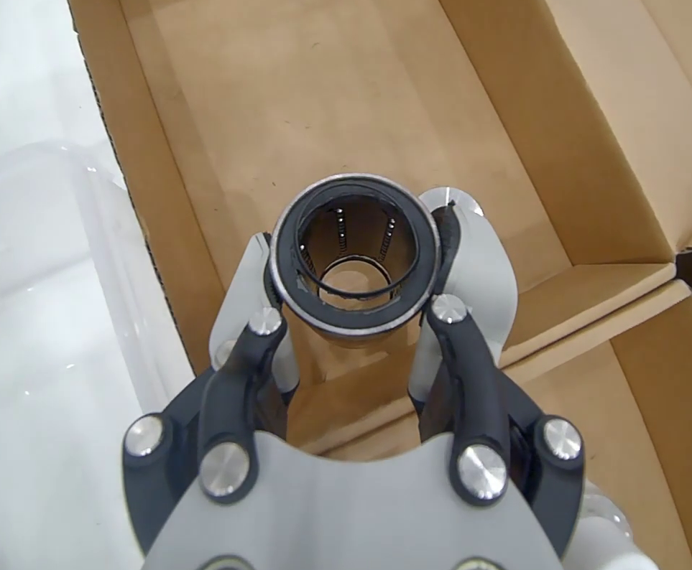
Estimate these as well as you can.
**Depth reading at the point at (225, 95), in mm? Roughly is fine.**
205 mm

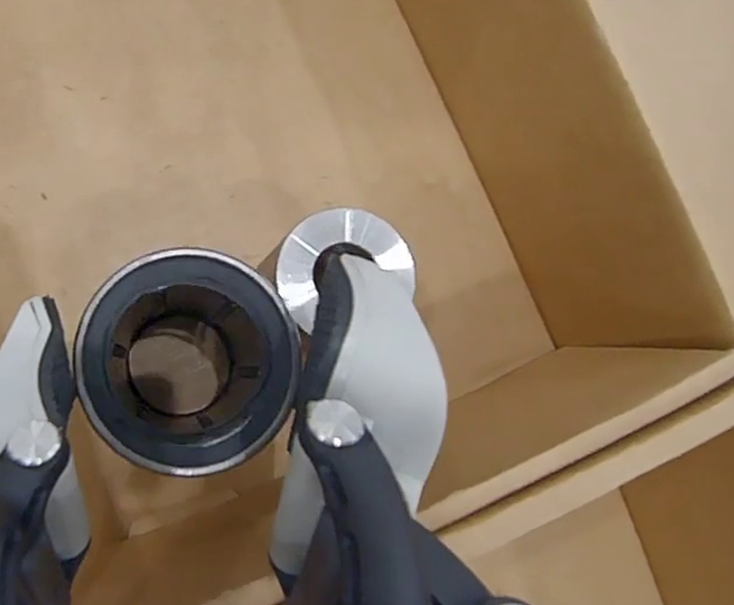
**Depth reading at the silver disc located at (349, 234), in mm? Roughly is fine.**
154 mm

